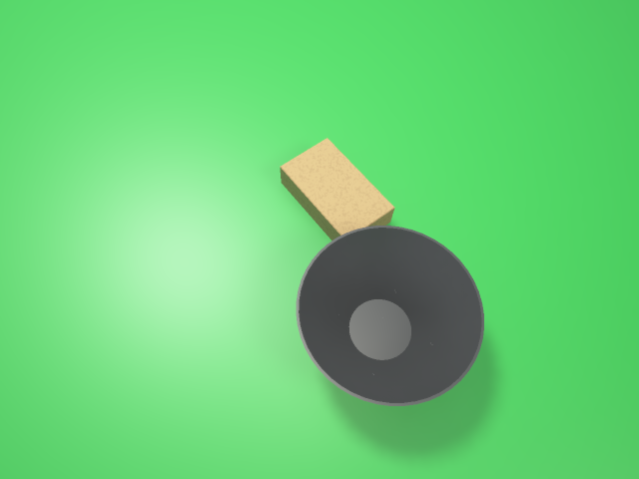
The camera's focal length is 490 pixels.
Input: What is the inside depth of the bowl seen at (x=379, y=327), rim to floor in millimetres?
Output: around 57 millimetres
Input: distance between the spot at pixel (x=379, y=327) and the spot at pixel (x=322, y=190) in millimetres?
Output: around 141 millimetres
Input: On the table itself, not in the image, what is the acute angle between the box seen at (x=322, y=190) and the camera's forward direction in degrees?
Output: around 41 degrees
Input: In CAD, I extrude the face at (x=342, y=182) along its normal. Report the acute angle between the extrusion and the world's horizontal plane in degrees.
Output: around 90 degrees
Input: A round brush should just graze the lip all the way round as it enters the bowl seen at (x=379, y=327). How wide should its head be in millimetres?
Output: around 145 millimetres
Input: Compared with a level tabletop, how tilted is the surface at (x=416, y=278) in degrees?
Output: around 52 degrees
